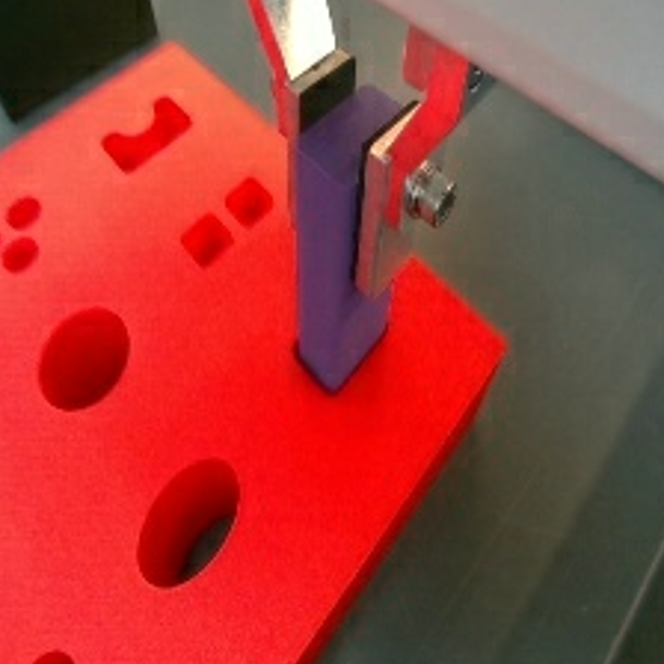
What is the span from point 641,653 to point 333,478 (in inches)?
5.03

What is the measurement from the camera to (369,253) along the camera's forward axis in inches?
5.17

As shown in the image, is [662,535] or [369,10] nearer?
[662,535]

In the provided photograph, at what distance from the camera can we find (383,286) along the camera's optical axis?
142 millimetres

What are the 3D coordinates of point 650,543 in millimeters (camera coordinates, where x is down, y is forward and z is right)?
(69, 204, 138)

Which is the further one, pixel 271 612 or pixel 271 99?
pixel 271 99

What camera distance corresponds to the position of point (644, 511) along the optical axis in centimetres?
21.0

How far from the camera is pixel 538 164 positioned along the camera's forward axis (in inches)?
11.97

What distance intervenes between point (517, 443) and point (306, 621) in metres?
0.127

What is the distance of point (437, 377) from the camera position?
0.588 ft

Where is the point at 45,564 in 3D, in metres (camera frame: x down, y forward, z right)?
(0.057, 0.146, -0.093)

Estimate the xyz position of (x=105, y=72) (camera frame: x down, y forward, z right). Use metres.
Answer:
(-0.147, 0.341, -0.171)

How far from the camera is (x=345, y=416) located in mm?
171

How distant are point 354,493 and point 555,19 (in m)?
0.122

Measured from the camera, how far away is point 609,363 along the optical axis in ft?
0.794

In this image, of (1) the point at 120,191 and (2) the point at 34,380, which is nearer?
(2) the point at 34,380

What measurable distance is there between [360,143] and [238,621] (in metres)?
0.113

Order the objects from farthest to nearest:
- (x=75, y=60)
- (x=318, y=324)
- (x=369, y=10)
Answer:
(x=369, y=10) → (x=75, y=60) → (x=318, y=324)

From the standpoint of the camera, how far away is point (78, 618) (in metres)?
0.140

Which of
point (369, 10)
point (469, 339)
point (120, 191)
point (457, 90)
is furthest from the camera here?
point (369, 10)

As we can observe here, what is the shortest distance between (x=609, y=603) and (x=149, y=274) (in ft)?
0.715

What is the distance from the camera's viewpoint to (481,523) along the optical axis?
206 millimetres

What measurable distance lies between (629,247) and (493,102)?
0.117 m
